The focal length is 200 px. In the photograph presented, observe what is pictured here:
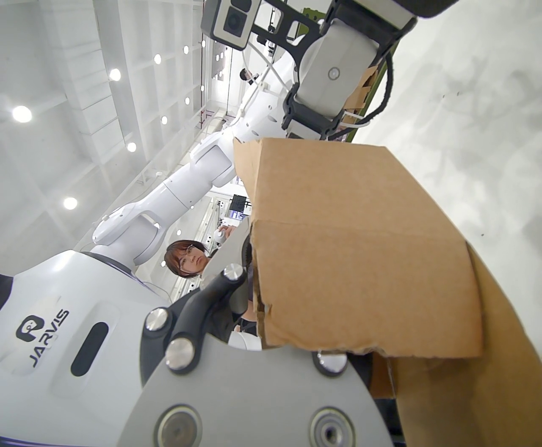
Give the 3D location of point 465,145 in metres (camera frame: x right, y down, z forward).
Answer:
(0.219, -0.077, 0.200)

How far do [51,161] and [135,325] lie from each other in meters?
4.98

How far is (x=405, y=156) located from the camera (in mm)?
295

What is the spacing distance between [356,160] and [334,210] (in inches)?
1.85

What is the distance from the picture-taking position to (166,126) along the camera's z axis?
562.8 centimetres

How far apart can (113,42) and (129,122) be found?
1.55 m

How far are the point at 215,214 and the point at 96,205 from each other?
2970 millimetres

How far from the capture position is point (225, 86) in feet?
20.76

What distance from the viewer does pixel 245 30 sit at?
0.15m

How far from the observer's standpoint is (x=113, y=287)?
0.32m

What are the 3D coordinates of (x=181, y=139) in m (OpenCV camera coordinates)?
(-2.619, -2.400, 6.204)

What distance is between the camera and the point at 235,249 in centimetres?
9.9

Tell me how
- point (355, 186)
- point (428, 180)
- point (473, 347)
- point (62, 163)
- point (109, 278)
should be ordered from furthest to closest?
point (62, 163), point (109, 278), point (428, 180), point (355, 186), point (473, 347)

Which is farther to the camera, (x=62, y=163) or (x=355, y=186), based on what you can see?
(x=62, y=163)

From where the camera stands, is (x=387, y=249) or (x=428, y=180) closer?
(x=387, y=249)

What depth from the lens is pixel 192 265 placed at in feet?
3.45

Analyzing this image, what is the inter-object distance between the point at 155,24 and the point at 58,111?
2856mm

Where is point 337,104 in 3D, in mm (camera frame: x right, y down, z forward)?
(58, -89, 156)

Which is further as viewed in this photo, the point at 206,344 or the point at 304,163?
the point at 304,163

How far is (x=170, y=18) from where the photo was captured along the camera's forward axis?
446.9 cm

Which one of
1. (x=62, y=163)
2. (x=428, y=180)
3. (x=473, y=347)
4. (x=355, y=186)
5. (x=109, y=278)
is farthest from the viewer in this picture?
(x=62, y=163)

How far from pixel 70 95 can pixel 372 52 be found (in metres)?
5.33

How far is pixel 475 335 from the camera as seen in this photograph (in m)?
0.05
